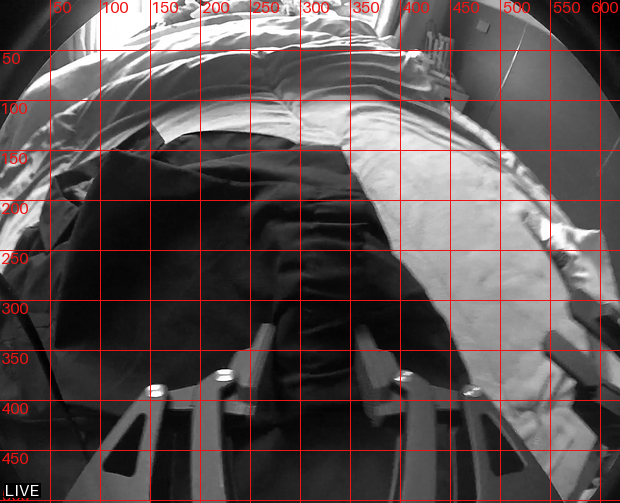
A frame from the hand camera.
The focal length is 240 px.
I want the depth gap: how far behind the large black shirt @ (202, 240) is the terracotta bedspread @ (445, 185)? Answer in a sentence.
The terracotta bedspread @ (445, 185) is farther by 10.1 cm.
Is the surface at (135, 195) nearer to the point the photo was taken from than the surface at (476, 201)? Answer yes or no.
Yes
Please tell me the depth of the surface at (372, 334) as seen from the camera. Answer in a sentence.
The camera is 11.6 cm from the surface at (372, 334).
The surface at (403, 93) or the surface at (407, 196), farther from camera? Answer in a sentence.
The surface at (403, 93) is further.
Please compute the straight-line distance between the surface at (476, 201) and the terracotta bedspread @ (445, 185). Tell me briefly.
approx 4.7 cm
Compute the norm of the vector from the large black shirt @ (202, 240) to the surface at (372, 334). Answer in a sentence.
I get 11.4 cm.
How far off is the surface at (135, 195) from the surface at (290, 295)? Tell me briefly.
Around 11.3 cm.
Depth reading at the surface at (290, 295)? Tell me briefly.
Estimated at 11.8 cm.
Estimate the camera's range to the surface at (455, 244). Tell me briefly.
Somewhere near 19.3 cm.
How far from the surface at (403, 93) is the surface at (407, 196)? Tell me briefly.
32.0 cm or so.
